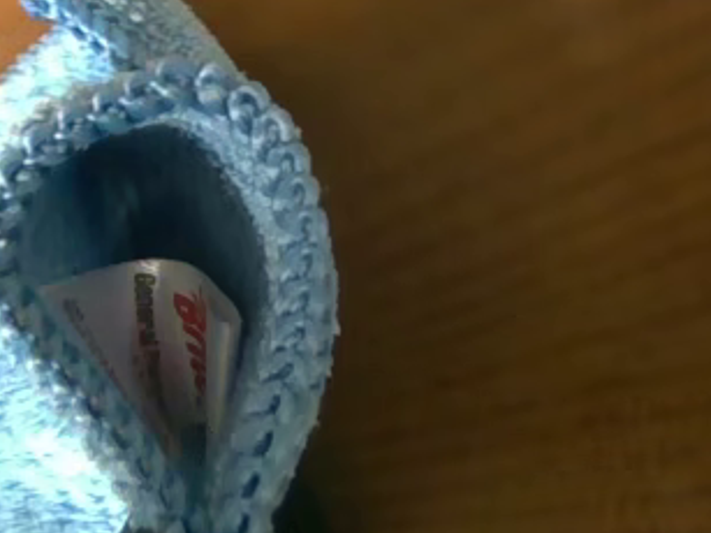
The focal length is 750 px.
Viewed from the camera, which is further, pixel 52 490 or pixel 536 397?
pixel 52 490

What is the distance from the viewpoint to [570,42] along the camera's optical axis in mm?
87

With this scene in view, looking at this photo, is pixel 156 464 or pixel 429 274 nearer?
pixel 156 464

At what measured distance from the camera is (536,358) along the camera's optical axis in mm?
92

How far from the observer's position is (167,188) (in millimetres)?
91

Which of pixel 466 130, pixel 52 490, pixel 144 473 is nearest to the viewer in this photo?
pixel 144 473

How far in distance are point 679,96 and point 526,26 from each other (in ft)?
0.057

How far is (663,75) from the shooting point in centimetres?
8.4

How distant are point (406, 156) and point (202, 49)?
2.9 cm

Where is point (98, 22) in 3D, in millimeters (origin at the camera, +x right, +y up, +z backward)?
(-34, 33, -95)

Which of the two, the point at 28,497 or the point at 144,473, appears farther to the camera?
the point at 28,497

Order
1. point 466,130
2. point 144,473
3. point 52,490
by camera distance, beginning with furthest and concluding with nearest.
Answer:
point 52,490 → point 466,130 → point 144,473

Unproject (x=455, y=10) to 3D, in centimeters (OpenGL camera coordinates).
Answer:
(1.2, 3.0, -9.1)

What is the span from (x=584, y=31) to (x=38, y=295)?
6.6cm

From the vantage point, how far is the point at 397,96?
9.5cm

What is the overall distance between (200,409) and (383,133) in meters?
0.041

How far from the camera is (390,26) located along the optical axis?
0.094 metres

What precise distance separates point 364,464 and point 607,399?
0.102ft

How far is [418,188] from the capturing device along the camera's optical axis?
95 millimetres

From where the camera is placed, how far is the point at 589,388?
9.0 centimetres

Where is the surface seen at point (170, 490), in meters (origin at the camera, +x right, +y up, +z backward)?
(-0.018, -0.022, -0.072)

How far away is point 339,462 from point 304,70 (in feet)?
0.172

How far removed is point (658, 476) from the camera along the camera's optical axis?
0.089 meters
